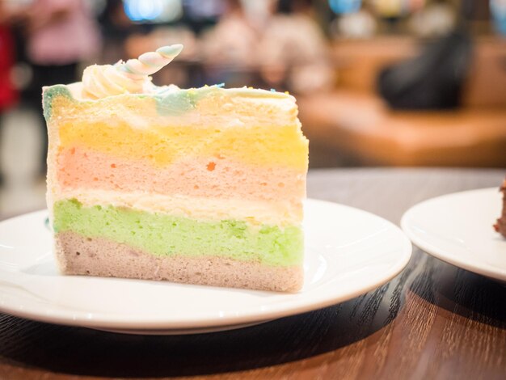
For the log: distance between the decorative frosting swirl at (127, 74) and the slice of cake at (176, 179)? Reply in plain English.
Looks like 4.8 centimetres.
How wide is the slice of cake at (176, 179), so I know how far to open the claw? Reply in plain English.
About 10.3 centimetres across.
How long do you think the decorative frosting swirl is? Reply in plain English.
That's around 4.3 centimetres.
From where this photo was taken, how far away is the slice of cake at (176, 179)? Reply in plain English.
I'd say 37.0 centimetres.
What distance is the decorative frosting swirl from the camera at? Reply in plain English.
About 37.9 centimetres.
